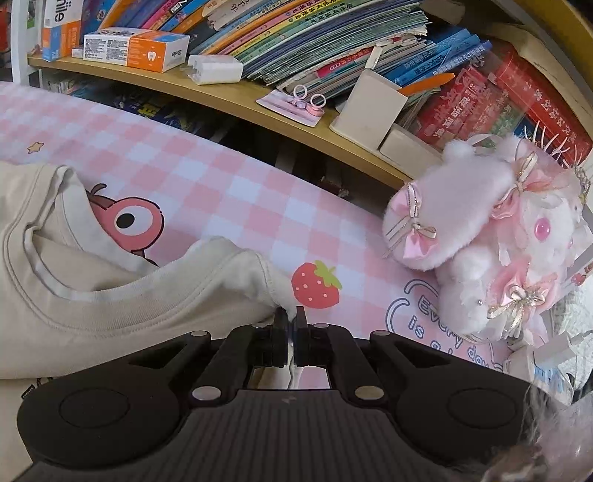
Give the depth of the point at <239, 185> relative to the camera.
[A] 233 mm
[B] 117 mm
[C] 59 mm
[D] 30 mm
[A]
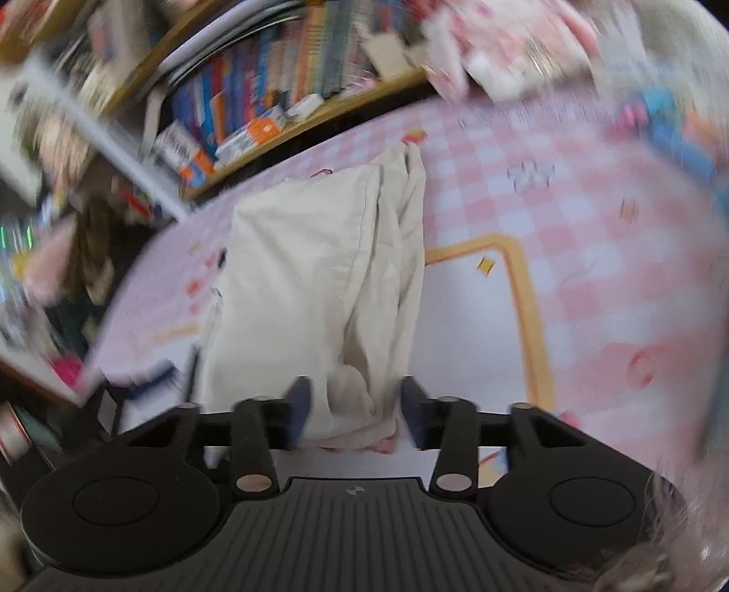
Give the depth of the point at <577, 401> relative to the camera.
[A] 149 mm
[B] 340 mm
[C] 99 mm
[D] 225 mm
[A]
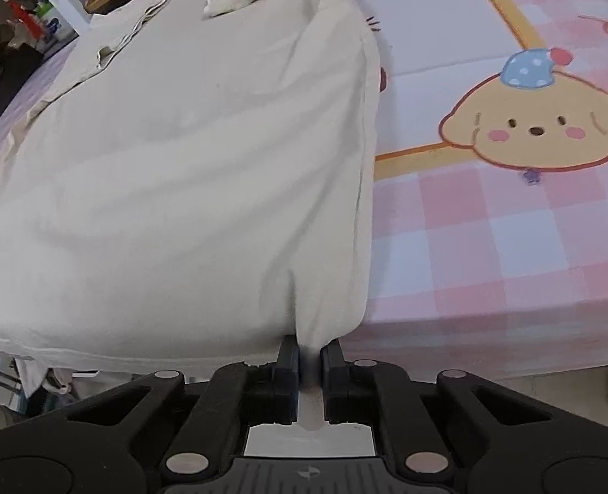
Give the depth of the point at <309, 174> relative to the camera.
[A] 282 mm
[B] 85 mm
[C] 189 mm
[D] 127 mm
[C]
